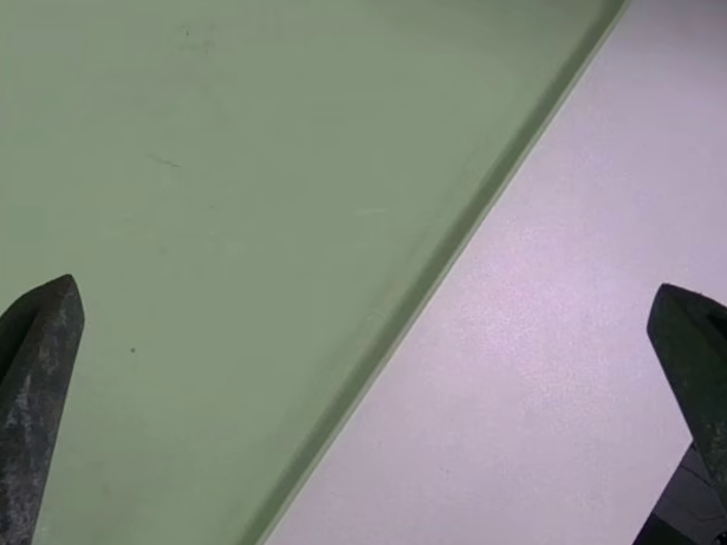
How far does the point at x=715, y=422 lie from the point of view of this shot? Report lengths in inches. Number only. 4.2
depth from camera for the point at x=261, y=186
Report lengths in inches. Number only. 13.0
What depth does the camera see the point at x=109, y=5 at? Report lengths in inches. Number only. 13.0
Tell me how far into the scene the point at x=141, y=507 sits, measured from the camera. Report lengths in inches. Number only. 11.6
What's the distance to the point at x=245, y=206 from the camera position? Report lengths in inches. Number only. 12.9
Quick sanity check: the point at x=297, y=287 more than 8 inches out from the camera? Yes or no? Yes
What depth would a depth sensor at the camera report for the point at x=303, y=89? Report lengths in inches. Number only. 13.5
The point at x=715, y=422 and the point at x=303, y=89: distance? Report lengths in inches. Number only. 10.5
